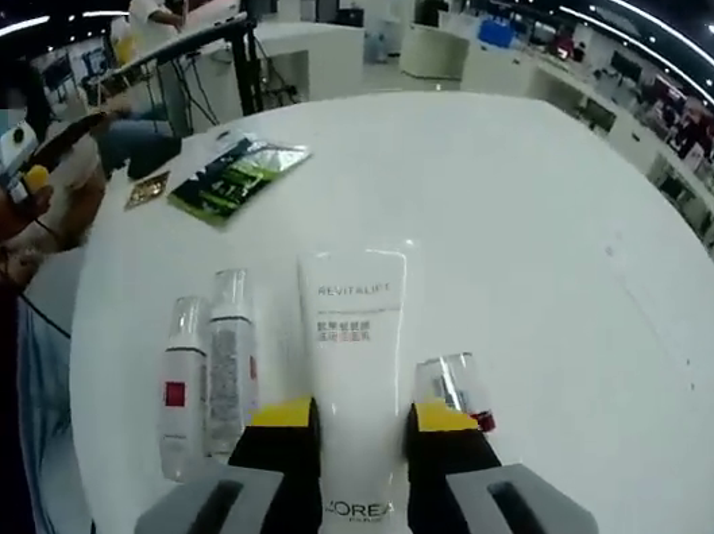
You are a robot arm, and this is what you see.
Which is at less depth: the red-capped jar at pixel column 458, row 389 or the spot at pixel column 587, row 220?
red-capped jar at pixel column 458, row 389
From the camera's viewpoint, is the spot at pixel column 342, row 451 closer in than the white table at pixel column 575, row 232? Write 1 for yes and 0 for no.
1
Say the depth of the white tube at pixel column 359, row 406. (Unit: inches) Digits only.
4.1
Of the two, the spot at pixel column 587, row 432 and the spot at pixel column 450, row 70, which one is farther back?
spot at pixel column 450, row 70
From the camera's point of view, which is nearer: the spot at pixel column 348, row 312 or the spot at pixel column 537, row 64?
spot at pixel column 348, row 312
